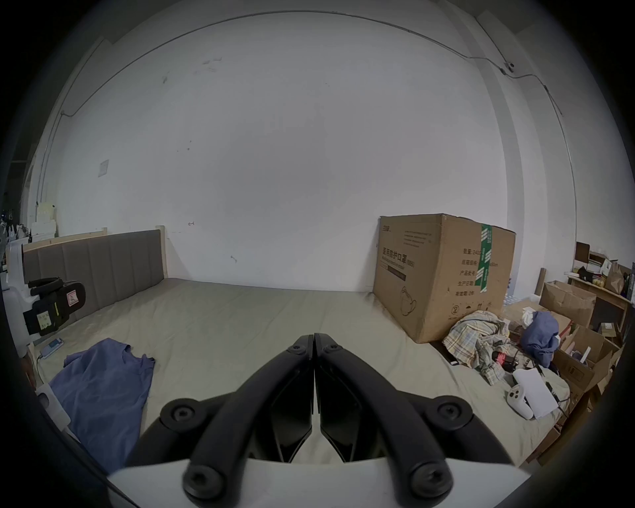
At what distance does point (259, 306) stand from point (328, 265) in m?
0.50

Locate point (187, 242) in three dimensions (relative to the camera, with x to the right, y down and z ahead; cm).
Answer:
(-90.8, -8.4, 111.2)

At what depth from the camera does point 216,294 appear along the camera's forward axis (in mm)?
956

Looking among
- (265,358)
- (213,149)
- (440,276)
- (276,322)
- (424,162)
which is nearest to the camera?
(265,358)

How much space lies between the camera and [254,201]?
1094mm

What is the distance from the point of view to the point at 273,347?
0.58 metres

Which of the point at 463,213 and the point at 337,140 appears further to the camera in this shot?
the point at 463,213

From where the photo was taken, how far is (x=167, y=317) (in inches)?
24.08

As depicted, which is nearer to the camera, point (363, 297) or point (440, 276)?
point (440, 276)

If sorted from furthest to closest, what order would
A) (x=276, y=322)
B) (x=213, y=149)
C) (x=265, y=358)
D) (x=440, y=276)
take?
(x=213, y=149)
(x=276, y=322)
(x=440, y=276)
(x=265, y=358)

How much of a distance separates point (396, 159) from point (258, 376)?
1340mm

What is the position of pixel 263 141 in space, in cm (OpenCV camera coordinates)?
(-34.4, -71.9, 103.0)

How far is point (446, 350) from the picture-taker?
0.54m

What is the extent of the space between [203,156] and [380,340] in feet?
4.83

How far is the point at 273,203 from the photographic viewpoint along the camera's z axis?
110.2 centimetres

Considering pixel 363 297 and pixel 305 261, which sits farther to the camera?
pixel 305 261

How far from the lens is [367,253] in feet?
3.87

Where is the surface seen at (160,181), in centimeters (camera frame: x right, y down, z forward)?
(-118.0, -54.8, 102.0)

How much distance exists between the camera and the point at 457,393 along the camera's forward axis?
335mm

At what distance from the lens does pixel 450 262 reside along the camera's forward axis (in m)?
0.56

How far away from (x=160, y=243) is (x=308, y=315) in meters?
1.16

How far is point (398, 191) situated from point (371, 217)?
0.837 feet

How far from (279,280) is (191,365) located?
0.80 m
